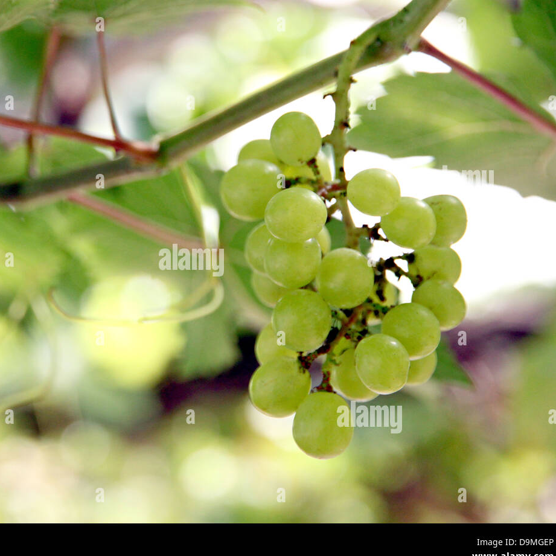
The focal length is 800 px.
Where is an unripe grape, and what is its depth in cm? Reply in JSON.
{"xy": [322, 425], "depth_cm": 22.5}
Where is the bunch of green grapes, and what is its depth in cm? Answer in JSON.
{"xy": [338, 284], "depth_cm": 22.7}
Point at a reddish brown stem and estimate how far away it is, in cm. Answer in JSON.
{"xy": [23, 125], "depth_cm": 28.9}
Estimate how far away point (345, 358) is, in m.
0.240
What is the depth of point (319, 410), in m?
0.226
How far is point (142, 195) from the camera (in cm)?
38.5
